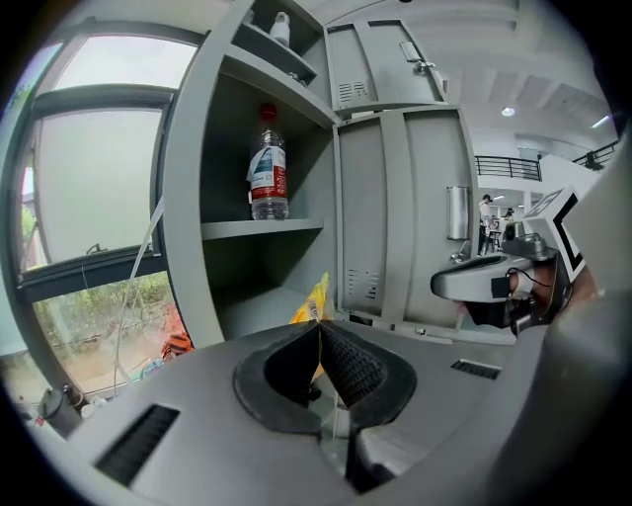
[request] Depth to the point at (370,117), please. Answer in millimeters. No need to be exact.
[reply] about 223 mm
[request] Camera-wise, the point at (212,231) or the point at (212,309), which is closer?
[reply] the point at (212,309)
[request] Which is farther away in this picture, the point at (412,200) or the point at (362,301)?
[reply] the point at (362,301)
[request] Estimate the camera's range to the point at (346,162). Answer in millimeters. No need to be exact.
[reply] about 285 mm
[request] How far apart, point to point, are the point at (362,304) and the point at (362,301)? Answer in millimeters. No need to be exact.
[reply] about 7 mm
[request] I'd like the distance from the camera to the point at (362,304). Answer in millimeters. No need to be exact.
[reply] about 313 mm
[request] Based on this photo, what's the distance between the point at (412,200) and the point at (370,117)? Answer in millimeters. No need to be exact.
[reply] about 183 mm
